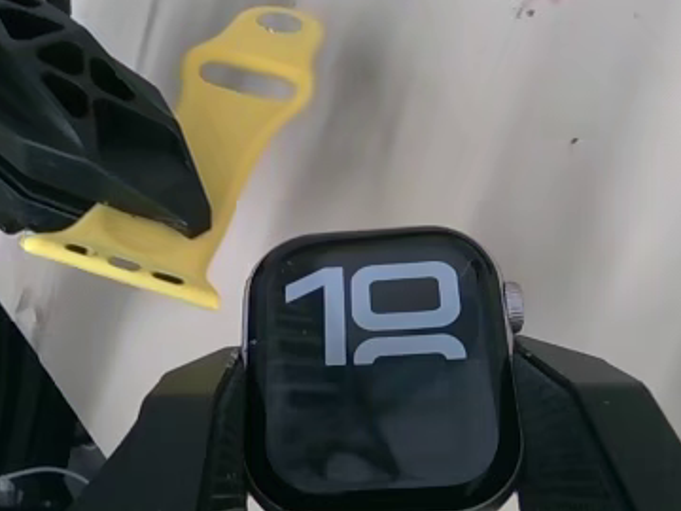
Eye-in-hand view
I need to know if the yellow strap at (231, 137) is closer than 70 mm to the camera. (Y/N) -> N
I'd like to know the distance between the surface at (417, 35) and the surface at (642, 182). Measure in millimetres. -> 74 mm
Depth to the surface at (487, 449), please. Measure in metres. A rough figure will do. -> 0.09 m
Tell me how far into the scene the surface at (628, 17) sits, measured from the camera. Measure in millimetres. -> 150 mm
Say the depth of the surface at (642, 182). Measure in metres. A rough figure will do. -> 0.14 m
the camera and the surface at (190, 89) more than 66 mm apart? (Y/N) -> Y
